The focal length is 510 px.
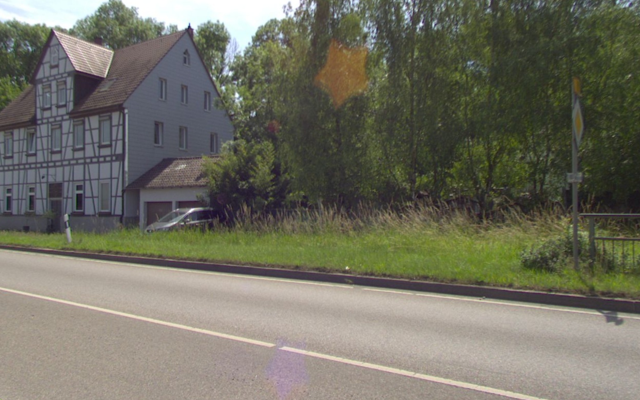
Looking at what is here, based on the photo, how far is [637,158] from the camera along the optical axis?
767 inches

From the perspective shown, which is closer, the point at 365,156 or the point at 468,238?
the point at 468,238

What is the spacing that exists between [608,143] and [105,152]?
27412 mm

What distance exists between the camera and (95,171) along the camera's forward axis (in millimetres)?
32904

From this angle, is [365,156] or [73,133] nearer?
[365,156]

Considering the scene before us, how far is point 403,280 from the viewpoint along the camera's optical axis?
347 inches

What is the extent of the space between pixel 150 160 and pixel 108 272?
2386cm

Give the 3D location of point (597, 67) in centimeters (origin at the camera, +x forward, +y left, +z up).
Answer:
(1816, -898, 420)

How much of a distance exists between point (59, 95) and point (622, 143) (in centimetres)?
3360

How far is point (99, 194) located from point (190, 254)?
2361 cm

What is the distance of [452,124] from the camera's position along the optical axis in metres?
18.5

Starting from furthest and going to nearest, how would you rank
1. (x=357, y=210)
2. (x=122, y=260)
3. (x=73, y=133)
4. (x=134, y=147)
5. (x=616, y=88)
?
(x=73, y=133), (x=134, y=147), (x=357, y=210), (x=616, y=88), (x=122, y=260)

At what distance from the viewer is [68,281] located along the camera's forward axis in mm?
9593

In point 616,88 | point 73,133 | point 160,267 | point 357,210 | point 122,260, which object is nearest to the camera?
point 160,267

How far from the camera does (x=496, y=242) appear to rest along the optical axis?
10.6 m

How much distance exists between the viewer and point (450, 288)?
839cm

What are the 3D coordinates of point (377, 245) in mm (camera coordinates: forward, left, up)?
(11706, -1230, -987)

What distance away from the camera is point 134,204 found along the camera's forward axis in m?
32.2

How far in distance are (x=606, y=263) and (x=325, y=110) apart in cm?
1348

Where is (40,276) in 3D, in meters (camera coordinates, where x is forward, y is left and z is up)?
(10.11, 5.82, -1.56)

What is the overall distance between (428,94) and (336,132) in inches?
190

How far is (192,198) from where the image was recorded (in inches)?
1144

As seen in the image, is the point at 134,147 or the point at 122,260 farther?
the point at 134,147
